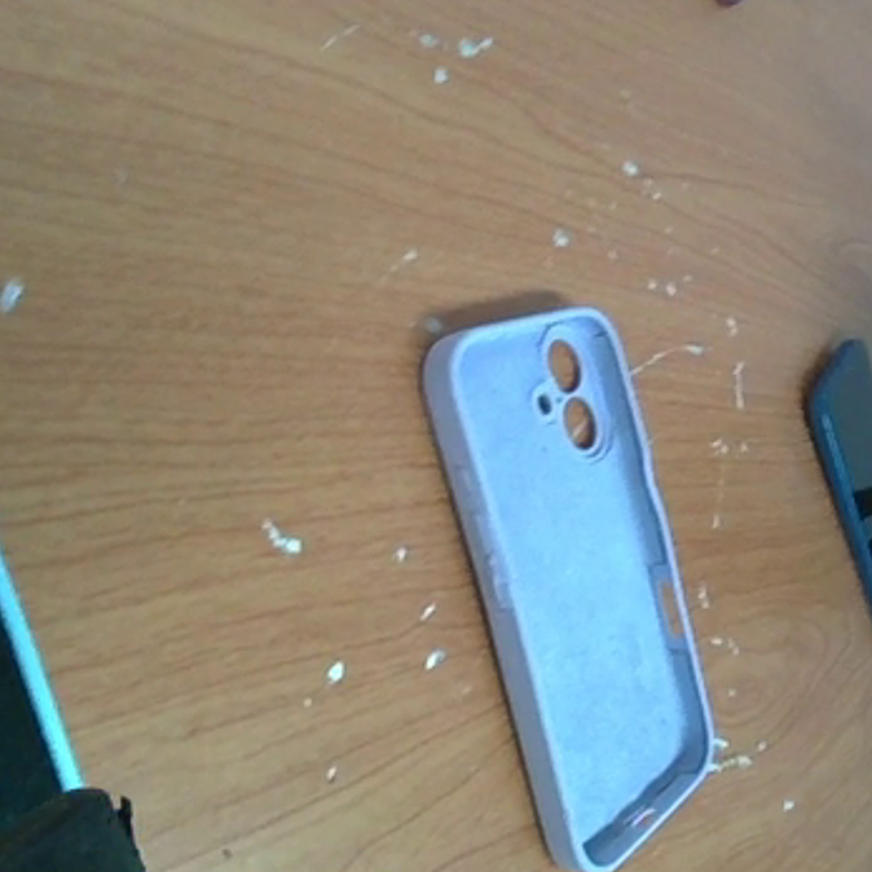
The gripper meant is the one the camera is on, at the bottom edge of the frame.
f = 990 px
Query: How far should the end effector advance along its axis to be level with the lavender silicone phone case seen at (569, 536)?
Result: about 7.0 in
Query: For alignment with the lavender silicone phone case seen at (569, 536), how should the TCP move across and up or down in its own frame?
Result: left by 0.3 in; down by 2.3 in
